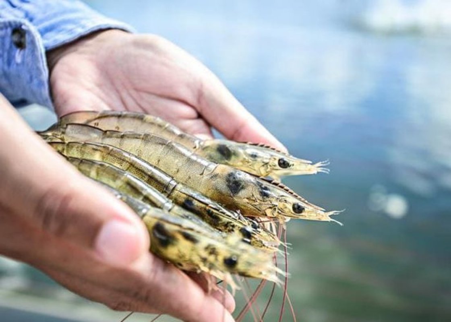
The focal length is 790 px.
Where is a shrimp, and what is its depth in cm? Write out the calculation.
Position in the image: (205, 173)
Endpoints: (53, 128), (335, 221)
Size in the image = √((335 − 53)² + (221 − 128)²) = 297 px
Actual size ≈ 14.5 cm
Depth = focal length × actual size ÷ size in the image = 790 × 14.5 ÷ 297 = 38.6 cm
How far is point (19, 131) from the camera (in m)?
0.29
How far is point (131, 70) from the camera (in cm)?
46.0
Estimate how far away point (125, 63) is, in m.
0.46
